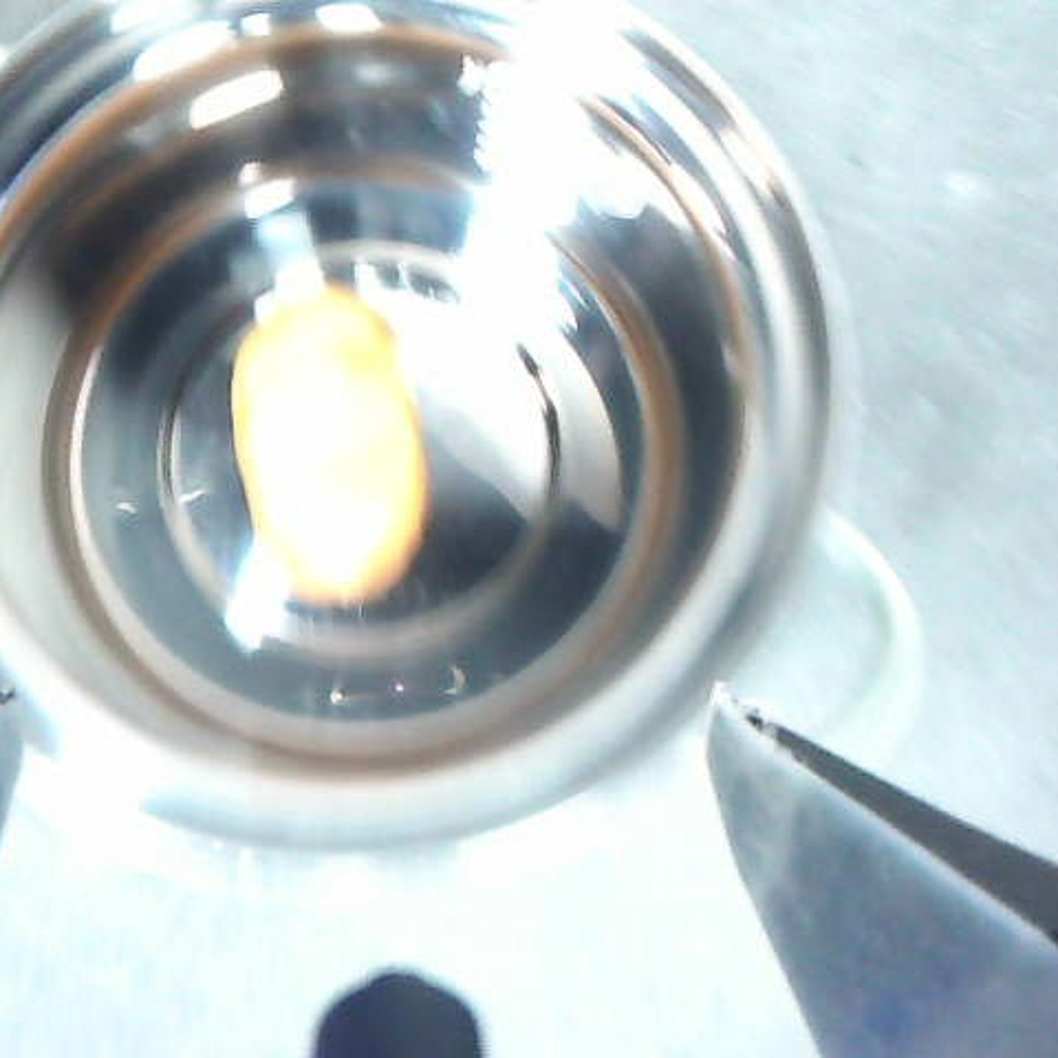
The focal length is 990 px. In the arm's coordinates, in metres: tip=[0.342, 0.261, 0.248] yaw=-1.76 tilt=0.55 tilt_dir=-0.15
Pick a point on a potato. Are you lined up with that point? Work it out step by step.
Potato: pixel (329, 448)
Where the gripper would land: (392, 712)
Gap right in the picture ~ -0.016 m
Gap up in the picture ~ 0.068 m
Picture right, in the arm's axes = (cos(yaw), sin(yaw)) = (cos(-1.76), sin(-1.76)) = (-0.188, -0.982)
Picture up, in the arm's axes = (-sin(yaw), cos(yaw)) = (0.982, -0.188)
Move = gap right * picture right + gap up * picture up = -0.016 * (-0.188, -0.982) + 0.068 * (0.982, -0.188) = (0.070, 0.003) m
Goal = tip + move = (0.342, 0.261) + (0.070, 0.003) = (0.412, 0.264) m
Distance to move = sqrt(0.070**2 + 0.003**2) = 0.070 m
Lined up (within 0.02 m)? 0.070 >= 0.02, so no
